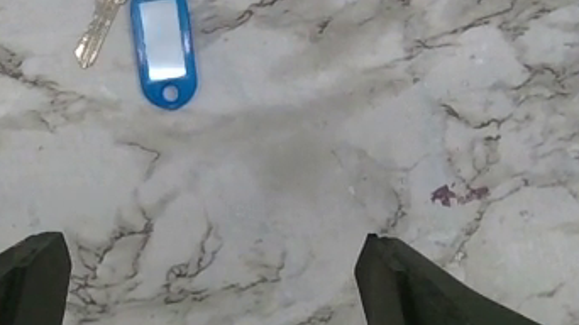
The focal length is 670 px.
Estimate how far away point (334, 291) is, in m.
0.273
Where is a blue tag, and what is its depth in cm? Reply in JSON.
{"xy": [158, 7], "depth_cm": 25.4}
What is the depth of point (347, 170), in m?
0.271
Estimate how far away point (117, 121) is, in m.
0.259
